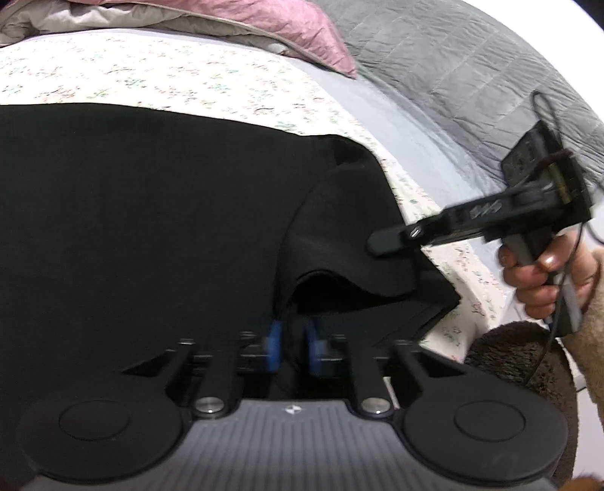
From the lens, the spot at pixel 465,311 is about three hundred seven millimetres away.
Of the spot at pixel 136,247 and the spot at pixel 357,127, the one in front from the camera's view is the spot at pixel 136,247.
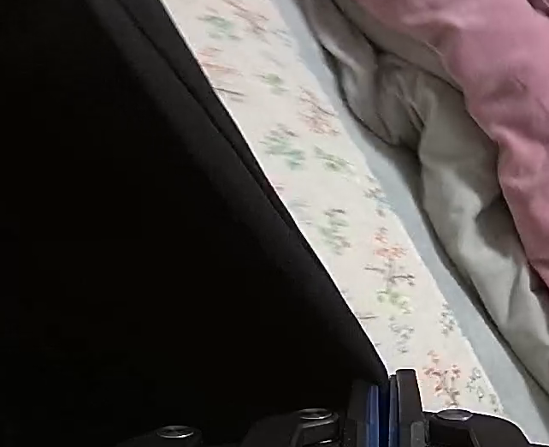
From the lens, the spot at pixel 531,327 is about five hundred forty-six millimetres away.
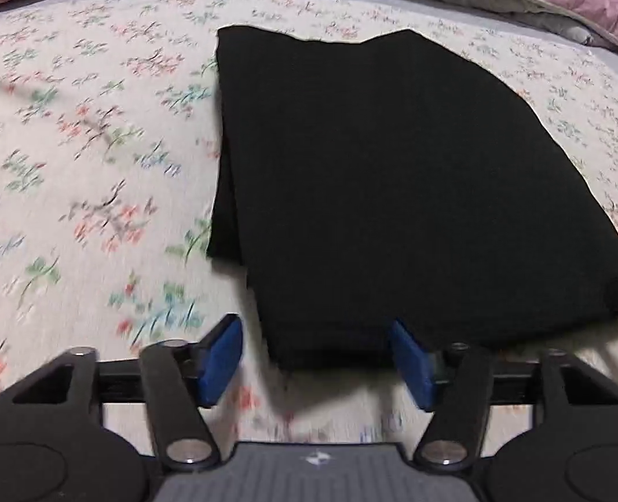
From the lens, the spot at pixel 484,98 is about two hundred seventy-nine millimetres away.
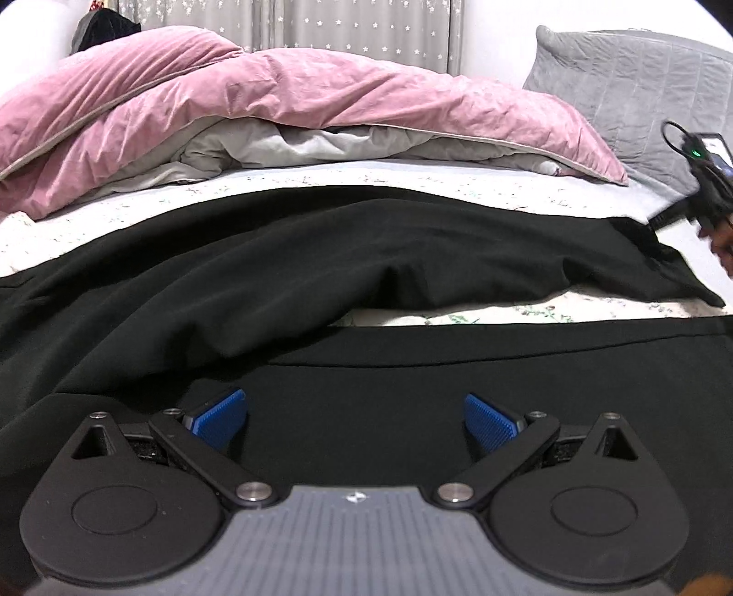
From the lens, the spot at pixel 620,172 is about six hundred sixty-one millimetres away.
